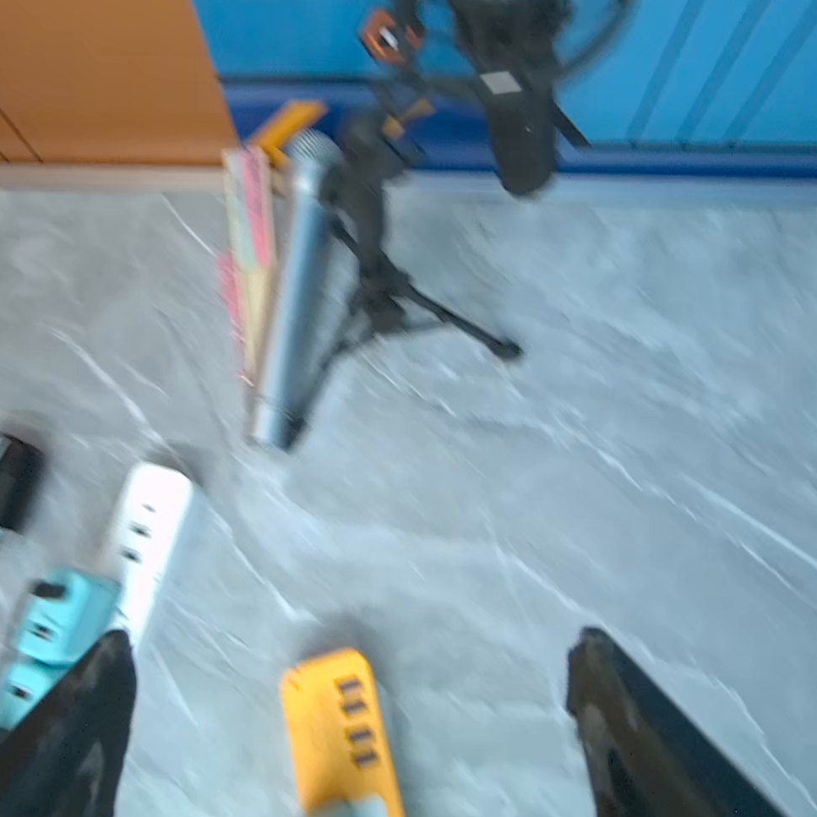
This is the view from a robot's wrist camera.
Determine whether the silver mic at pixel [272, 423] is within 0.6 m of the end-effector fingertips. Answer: yes
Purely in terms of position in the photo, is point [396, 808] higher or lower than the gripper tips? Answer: lower
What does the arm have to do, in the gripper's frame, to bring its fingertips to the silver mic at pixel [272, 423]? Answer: 0.054 m to the left, 0.122 m down, 0.241 m forward
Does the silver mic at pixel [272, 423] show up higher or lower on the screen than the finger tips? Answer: higher
